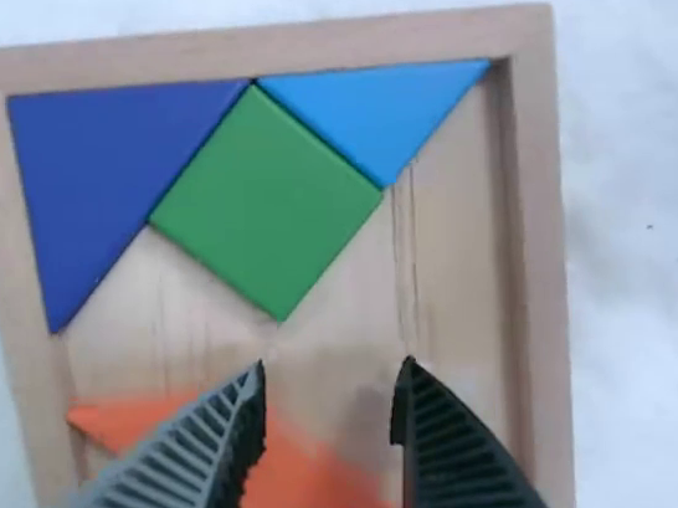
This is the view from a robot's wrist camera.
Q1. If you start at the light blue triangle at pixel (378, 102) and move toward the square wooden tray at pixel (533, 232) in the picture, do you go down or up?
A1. down

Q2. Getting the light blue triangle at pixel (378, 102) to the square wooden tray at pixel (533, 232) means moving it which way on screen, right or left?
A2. right

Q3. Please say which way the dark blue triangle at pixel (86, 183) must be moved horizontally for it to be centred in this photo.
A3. right

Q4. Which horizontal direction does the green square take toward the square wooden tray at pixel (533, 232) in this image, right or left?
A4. right

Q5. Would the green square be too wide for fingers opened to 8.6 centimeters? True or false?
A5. false

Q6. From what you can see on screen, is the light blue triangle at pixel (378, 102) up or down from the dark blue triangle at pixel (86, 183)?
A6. up

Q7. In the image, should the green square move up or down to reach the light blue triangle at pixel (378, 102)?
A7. up

